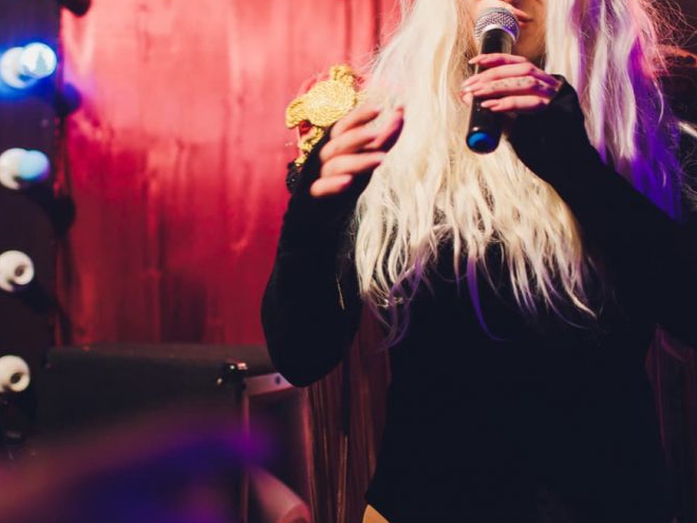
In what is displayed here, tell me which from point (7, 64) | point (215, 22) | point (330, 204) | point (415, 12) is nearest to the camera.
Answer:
point (330, 204)

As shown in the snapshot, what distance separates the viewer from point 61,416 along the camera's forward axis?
5.94 ft

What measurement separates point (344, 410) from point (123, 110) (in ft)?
4.88

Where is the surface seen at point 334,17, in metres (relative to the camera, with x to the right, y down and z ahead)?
(-0.06, -0.95, 2.85)

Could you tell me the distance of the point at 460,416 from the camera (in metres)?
0.89

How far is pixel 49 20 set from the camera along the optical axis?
2.33 m

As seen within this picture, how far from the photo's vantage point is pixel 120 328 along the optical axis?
7.98 ft

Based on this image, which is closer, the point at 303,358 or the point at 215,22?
the point at 303,358

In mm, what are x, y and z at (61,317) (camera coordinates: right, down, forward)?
(-922, 180, 2349)

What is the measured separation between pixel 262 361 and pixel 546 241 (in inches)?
30.6

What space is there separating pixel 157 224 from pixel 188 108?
0.43 metres

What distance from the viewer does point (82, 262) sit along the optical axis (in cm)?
239

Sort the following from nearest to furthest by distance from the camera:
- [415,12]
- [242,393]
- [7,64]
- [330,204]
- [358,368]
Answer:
1. [330,204]
2. [415,12]
3. [242,393]
4. [358,368]
5. [7,64]

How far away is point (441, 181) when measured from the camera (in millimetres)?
1033

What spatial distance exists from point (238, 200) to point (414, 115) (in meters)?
1.64

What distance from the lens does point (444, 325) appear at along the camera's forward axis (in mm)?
924

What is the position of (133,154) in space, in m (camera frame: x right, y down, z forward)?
(-0.73, -0.36, 2.48)

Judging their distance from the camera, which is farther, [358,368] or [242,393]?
[358,368]

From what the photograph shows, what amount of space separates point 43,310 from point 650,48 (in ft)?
6.16

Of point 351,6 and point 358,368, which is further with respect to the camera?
point 351,6

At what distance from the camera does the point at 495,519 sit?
849mm

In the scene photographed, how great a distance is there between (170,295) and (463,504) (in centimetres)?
181

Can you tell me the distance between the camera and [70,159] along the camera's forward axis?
2.39 meters
